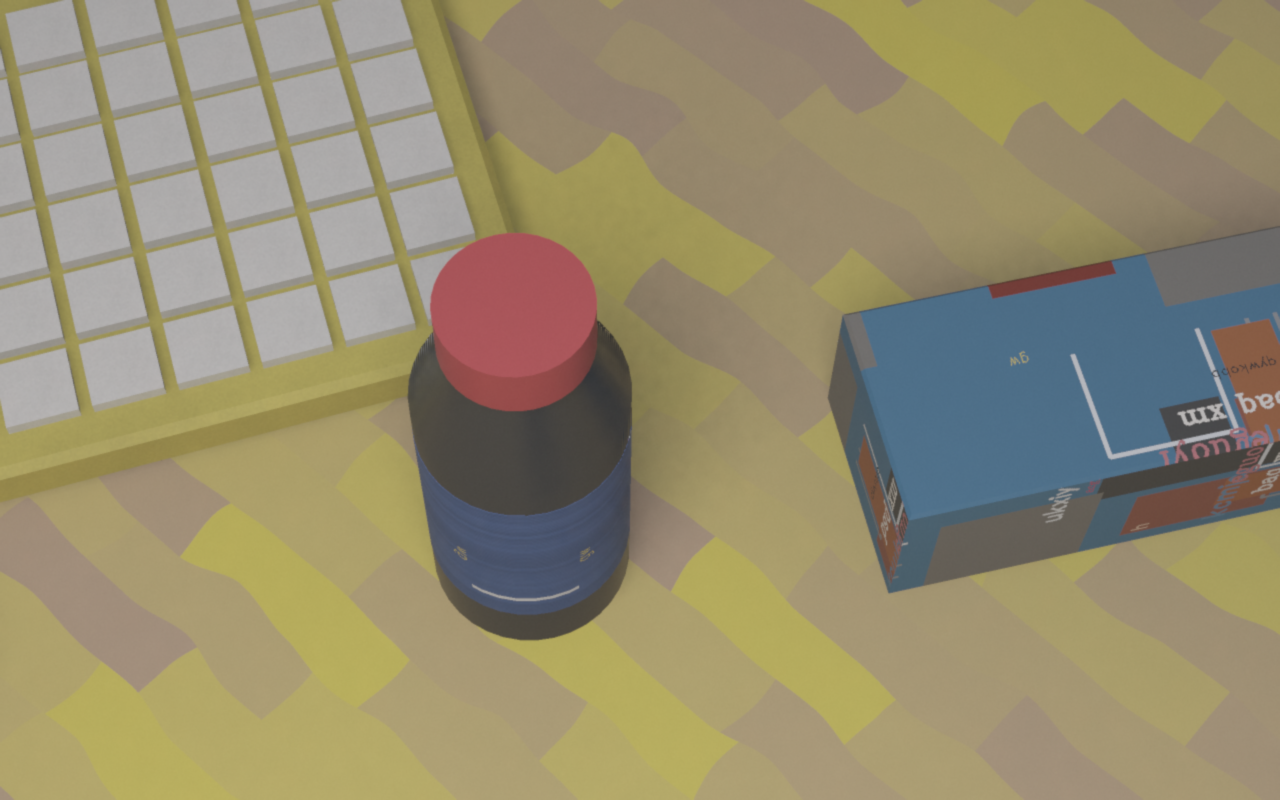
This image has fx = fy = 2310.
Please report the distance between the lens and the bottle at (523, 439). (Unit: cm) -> about 42.5 cm
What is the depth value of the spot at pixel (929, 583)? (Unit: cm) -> about 50.6 cm
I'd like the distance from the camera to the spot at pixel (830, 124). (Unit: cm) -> about 56.4 cm
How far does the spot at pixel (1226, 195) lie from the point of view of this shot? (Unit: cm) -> about 55.5 cm
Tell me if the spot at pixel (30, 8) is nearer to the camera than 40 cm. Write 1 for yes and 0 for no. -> 0
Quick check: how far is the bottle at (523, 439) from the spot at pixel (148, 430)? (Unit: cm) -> about 12.0 cm
